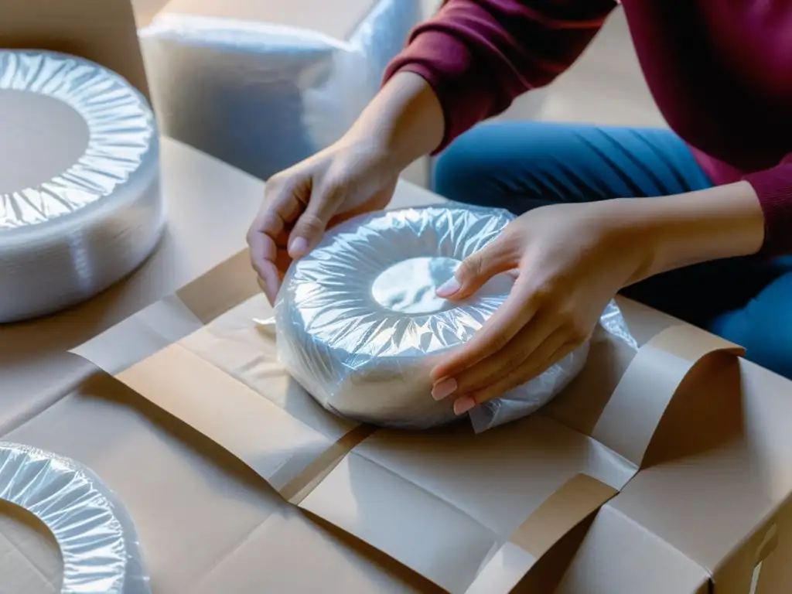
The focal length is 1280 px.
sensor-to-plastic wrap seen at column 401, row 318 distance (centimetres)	76.4
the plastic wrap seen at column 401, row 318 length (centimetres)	21.5
